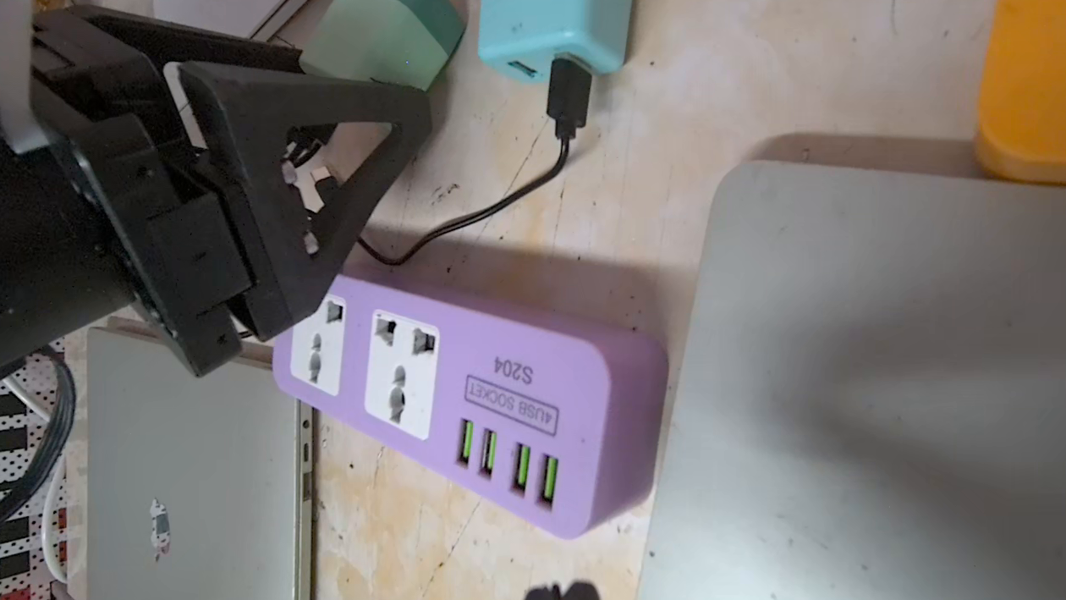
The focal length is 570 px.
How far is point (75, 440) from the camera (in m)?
0.511
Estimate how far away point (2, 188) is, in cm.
13.0
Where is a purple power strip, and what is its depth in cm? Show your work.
Location: (467, 401)
Opposite edges: (447, 477), (490, 302)
Apparent span = sqrt((490 - 447)^2 + (477 - 302)^2) = 180 px
Real span ≈ 5.1 cm
Depth = focal length * real span / apparent span = 570 * 5.1 / 180 = 16.1 cm
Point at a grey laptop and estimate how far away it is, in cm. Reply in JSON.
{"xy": [1013, 471], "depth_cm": 10.6}
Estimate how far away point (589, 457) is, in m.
0.142
